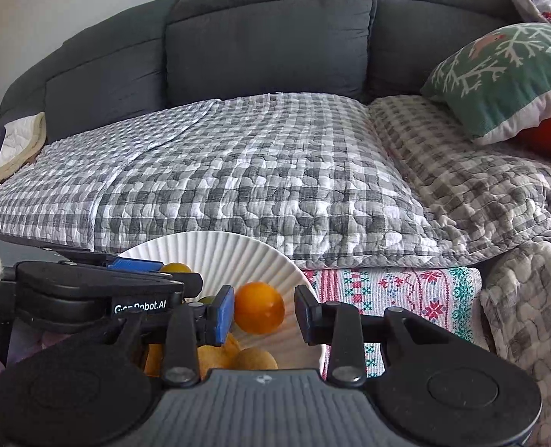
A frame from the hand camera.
The camera depth at the point at (95, 134) is 0.679 m.
The distance separating the point at (271, 234) and the point at (62, 164) is roughly 0.457 m.
Measured from the camera, the farther of the point at (39, 194) and the point at (122, 54) is the point at (122, 54).
